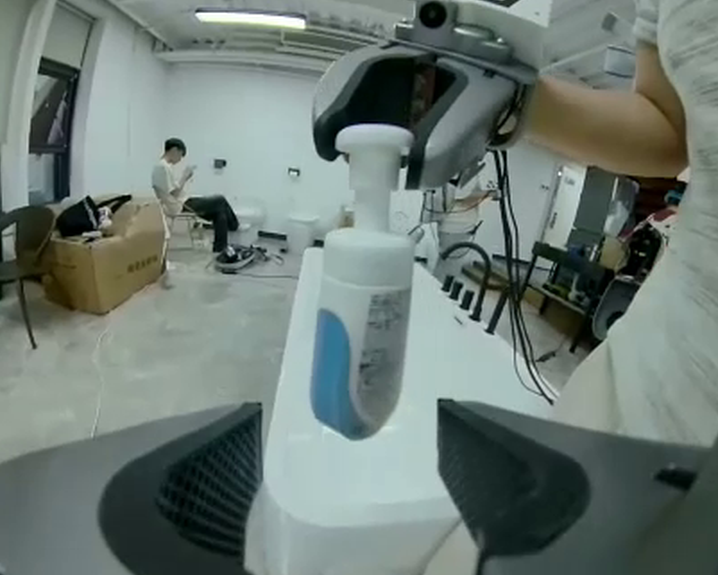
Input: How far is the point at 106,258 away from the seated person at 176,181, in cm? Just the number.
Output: 134
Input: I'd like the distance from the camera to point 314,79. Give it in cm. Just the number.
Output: 312
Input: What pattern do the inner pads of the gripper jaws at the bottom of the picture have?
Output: They have a dark, grid-like textured pattern.
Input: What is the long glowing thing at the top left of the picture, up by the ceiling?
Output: A light fixture
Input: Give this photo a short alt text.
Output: Pump bottle near two grippers in a white room
